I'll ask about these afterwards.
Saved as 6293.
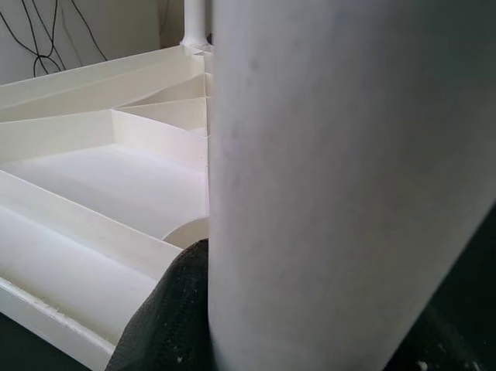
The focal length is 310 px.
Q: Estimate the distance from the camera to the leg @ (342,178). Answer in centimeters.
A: ~5 cm.
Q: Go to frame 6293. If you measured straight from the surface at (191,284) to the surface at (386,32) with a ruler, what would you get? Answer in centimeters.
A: ~6 cm.
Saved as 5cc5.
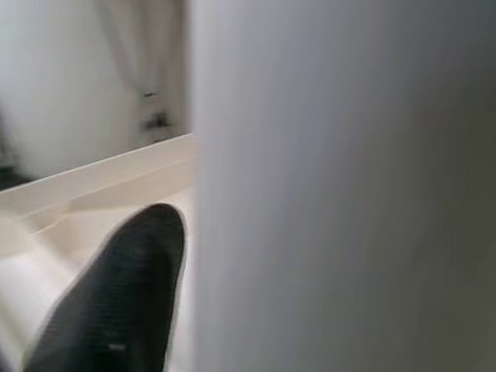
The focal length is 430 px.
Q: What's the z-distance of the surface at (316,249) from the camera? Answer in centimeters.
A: ~6 cm.
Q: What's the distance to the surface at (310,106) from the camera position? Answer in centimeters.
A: ~6 cm.
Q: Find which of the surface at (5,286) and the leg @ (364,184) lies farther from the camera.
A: The surface at (5,286).
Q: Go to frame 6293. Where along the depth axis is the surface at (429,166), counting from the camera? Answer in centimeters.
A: ~5 cm.
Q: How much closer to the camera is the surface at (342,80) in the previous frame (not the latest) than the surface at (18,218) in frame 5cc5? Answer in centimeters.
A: 27 cm.
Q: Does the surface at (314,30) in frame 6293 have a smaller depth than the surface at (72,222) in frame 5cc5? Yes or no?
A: Yes.
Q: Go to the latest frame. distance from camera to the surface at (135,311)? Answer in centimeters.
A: ~6 cm.
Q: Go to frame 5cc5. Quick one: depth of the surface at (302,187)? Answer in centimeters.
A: ~6 cm.
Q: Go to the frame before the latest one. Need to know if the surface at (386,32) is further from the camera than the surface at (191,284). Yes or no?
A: No.
